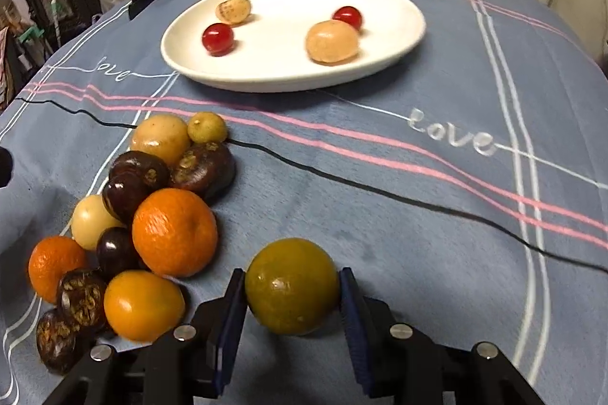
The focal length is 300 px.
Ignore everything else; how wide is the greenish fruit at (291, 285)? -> The greenish fruit at (291, 285) measures 3.8 cm across.
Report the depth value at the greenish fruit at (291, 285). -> The greenish fruit at (291, 285) is at a depth of 10.0 cm.
